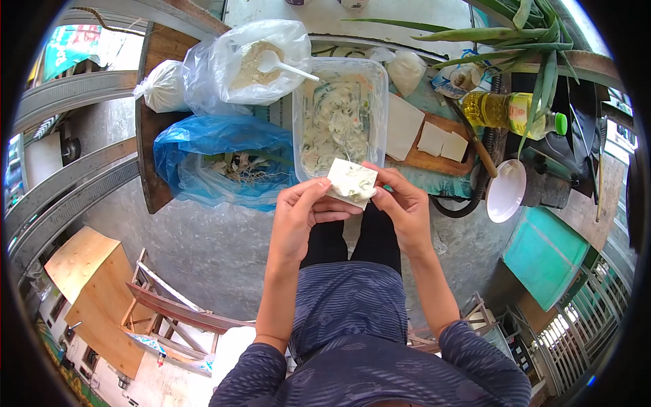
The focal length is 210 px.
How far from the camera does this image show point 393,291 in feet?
1.578

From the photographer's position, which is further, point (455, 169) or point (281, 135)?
point (455, 169)

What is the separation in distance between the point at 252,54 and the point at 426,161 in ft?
1.207

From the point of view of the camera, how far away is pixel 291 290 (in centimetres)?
26.9

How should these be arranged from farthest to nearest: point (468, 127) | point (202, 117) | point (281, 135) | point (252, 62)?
point (468, 127) > point (281, 135) > point (252, 62) > point (202, 117)

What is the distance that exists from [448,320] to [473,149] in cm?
36.2

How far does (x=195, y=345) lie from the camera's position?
1832mm

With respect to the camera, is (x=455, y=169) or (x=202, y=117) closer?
(x=202, y=117)

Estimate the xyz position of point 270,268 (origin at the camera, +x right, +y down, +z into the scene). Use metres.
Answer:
(-0.065, 0.081, 0.233)

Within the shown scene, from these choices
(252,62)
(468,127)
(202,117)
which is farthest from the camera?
(468,127)

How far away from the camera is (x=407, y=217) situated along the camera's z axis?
227mm

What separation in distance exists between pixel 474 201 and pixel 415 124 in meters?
0.277

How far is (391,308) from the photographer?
1.407 feet

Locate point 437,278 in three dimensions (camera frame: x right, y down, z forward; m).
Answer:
(0.162, 0.114, 0.259)

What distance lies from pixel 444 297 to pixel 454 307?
0.045 metres

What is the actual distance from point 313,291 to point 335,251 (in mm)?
192

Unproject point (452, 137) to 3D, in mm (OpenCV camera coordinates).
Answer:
(263, -131, 360)

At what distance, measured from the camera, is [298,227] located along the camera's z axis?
0.214 meters

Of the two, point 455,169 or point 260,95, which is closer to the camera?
point 260,95

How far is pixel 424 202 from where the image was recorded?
0.759 feet

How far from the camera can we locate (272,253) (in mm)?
230

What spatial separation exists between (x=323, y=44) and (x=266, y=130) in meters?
0.193

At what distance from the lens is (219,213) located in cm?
131.9
